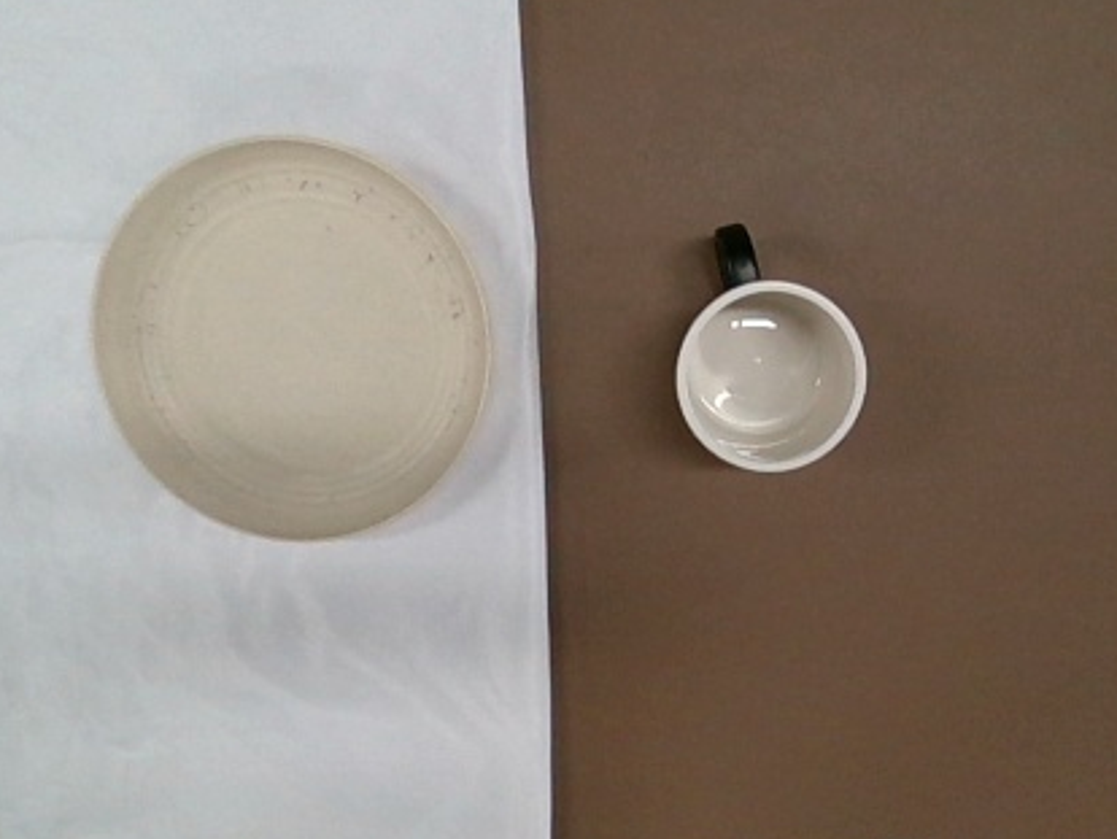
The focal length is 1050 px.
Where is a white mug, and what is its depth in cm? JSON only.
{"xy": [770, 362], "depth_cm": 59.8}
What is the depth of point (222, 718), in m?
0.650
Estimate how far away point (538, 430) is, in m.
0.610
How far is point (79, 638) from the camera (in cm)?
64.1
